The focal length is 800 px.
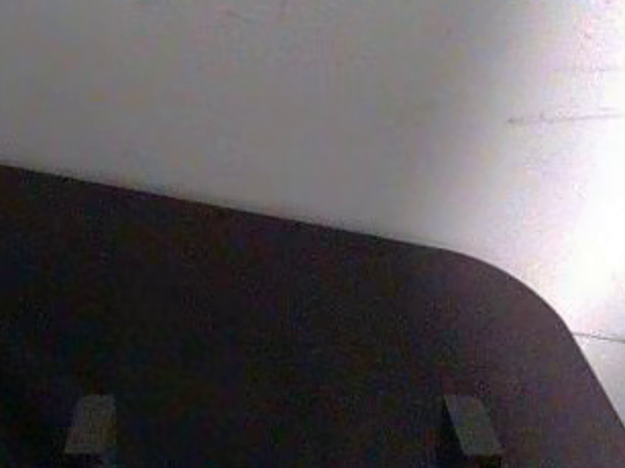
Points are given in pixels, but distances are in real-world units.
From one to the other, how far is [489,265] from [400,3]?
0.153 metres

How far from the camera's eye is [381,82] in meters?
0.371

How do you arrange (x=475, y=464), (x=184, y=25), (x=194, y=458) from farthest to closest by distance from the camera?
(x=184, y=25)
(x=194, y=458)
(x=475, y=464)

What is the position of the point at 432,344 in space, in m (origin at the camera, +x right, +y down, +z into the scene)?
(0.052, 0.048, 0.362)

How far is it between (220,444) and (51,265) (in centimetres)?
10.0

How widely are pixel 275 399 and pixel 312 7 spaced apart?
166 millimetres

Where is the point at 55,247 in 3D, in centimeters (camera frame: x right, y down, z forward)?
(-10.6, 0.5, 32.4)

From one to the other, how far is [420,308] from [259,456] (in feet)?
0.423

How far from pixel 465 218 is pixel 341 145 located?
0.081m

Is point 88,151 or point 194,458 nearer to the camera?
point 194,458

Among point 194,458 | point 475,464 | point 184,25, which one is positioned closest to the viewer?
point 475,464

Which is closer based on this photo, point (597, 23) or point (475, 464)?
point (475, 464)

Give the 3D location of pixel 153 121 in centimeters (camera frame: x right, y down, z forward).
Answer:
(-7.5, -5.3, 36.9)

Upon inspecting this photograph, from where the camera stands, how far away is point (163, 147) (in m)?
0.378

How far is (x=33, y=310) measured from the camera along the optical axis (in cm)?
29.2

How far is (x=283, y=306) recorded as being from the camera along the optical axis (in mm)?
347

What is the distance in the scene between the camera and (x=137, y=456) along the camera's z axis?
0.856ft

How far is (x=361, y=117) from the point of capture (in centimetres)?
38.0

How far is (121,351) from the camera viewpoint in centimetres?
29.3

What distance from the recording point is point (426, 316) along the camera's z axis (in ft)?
1.235

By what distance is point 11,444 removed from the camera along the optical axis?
0.245 meters

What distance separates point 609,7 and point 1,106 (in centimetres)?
27.9

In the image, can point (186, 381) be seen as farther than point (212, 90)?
No
